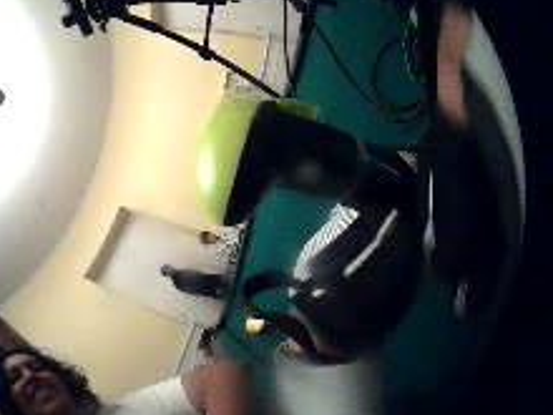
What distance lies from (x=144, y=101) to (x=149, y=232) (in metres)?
2.465

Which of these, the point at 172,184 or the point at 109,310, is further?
the point at 172,184

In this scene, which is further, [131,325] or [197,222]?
[197,222]

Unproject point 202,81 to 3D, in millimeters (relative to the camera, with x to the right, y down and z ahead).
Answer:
(-1039, -2066, 2632)

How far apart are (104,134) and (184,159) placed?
1835 millimetres

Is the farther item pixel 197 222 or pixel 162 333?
pixel 197 222

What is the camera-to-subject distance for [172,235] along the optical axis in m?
3.197

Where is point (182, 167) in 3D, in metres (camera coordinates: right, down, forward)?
(-1.575, -0.702, 3.036)

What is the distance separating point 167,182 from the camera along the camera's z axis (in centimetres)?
305.5

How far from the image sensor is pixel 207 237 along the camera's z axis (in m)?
2.738

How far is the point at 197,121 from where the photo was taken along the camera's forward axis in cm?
285.4

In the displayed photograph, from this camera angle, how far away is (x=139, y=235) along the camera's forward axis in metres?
2.947

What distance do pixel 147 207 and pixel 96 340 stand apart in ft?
8.300

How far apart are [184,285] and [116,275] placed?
4.577 ft

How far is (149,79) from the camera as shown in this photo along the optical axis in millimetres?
2399

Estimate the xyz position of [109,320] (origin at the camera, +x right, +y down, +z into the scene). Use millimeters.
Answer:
(-2221, 1819, 1908)

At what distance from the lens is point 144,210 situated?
312.5cm

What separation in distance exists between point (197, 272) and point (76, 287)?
2.122 meters

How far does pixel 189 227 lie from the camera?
132.83 inches

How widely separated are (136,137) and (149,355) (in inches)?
143.62

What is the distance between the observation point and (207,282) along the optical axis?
2.419m
